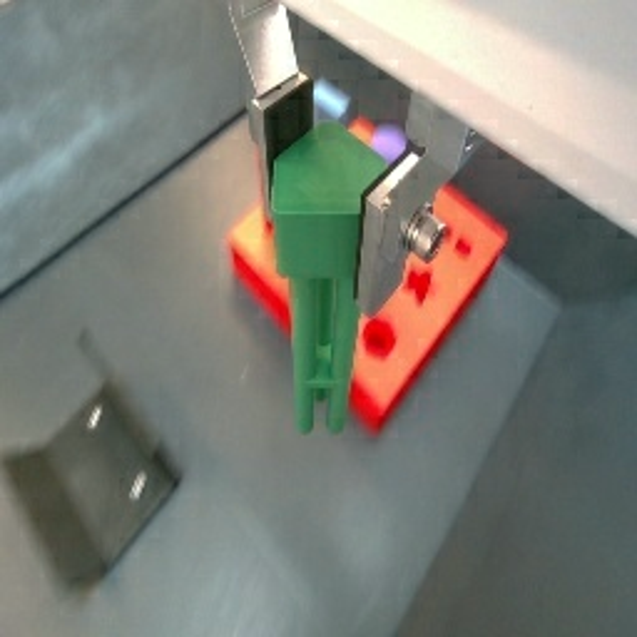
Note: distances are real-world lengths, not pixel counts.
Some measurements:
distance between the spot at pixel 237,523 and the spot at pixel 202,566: 4.0 cm
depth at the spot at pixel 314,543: 35.5 cm
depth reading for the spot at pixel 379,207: 10.5 cm
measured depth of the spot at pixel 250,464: 38.5 cm
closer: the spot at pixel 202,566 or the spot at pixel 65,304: the spot at pixel 202,566
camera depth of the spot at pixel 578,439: 33.6 cm
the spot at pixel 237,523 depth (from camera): 36.1 cm
